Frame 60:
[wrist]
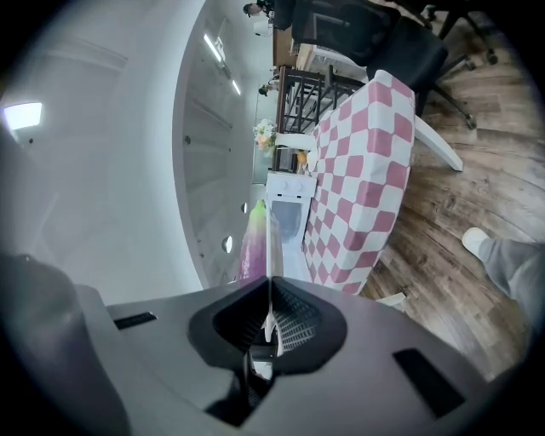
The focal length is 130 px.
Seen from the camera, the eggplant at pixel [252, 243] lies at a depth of 12.5 cm.
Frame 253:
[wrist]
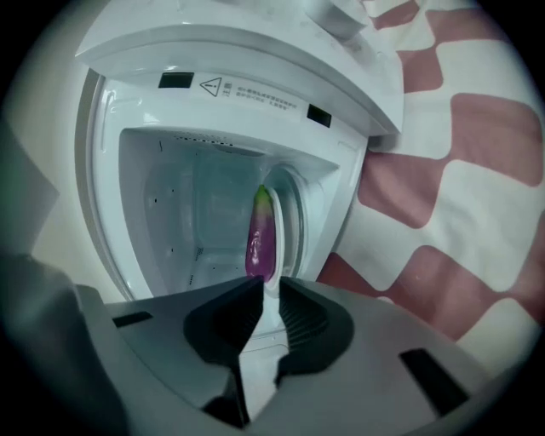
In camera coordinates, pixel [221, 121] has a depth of 6.7 cm.
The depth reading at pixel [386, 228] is 10.2 cm.
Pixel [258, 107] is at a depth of 6.9 cm.
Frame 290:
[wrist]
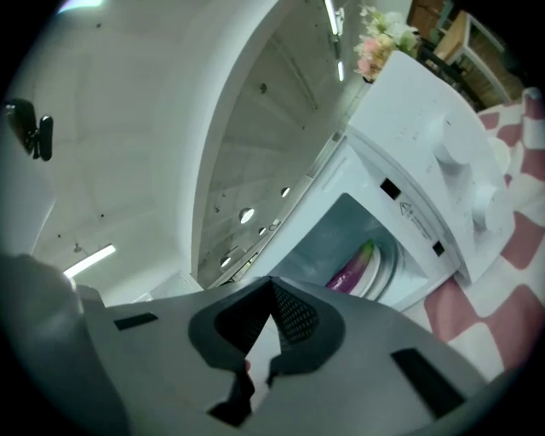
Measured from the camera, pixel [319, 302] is 6.3 cm away.
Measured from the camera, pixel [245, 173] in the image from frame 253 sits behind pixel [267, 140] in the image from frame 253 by 24.1 cm.
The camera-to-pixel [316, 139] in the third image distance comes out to 375.5 cm.
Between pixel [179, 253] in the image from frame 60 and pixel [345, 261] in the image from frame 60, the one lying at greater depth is pixel [179, 253] in the image from frame 60.
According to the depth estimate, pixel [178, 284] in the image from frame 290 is 237.0 cm from the camera.
